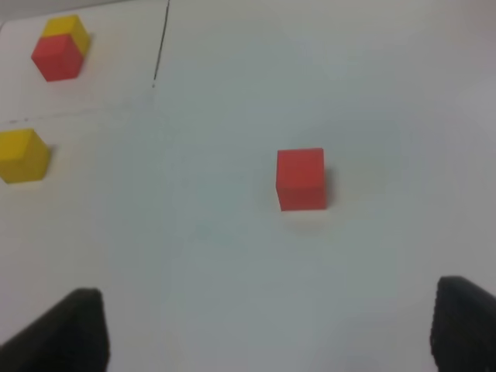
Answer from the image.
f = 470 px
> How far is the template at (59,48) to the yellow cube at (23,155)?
167 millimetres
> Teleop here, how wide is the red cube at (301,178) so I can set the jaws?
I'd say 41 millimetres.
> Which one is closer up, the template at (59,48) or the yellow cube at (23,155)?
The yellow cube.
